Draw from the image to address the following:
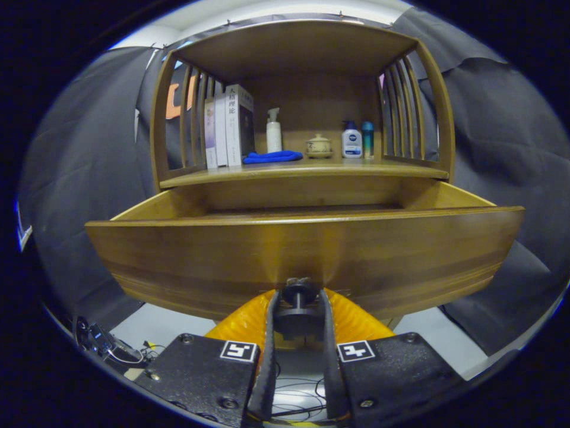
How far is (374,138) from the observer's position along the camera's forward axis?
1.760 ft

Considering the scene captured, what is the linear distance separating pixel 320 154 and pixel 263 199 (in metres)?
0.23

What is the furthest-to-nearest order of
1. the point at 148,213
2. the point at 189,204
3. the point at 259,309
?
the point at 189,204, the point at 148,213, the point at 259,309

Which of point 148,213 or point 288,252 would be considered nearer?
point 288,252

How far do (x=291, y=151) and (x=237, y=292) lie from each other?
1.423 ft

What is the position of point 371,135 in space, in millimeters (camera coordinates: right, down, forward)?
(271, -291, 519)

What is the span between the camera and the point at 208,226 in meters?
0.13

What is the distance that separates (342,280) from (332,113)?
0.59m

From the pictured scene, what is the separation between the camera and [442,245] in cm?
11.6

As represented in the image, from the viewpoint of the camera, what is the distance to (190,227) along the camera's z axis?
0.426 ft

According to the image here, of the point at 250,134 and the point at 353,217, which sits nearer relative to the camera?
the point at 353,217

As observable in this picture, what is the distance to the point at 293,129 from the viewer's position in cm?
56.6

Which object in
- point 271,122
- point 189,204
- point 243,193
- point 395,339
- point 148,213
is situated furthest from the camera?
point 271,122

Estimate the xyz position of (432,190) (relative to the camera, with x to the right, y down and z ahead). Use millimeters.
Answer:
(256, -50, 259)

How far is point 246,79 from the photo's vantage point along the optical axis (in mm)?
502

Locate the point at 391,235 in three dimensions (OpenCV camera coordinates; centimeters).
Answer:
(7.4, 1.7, 11.8)

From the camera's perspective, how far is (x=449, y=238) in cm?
11.3

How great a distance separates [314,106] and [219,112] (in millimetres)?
304

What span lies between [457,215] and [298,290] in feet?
0.47

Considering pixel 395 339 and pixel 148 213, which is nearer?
pixel 395 339

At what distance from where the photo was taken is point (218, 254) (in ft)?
0.45

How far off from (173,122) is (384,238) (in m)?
1.18

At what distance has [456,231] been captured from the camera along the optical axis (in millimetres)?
110
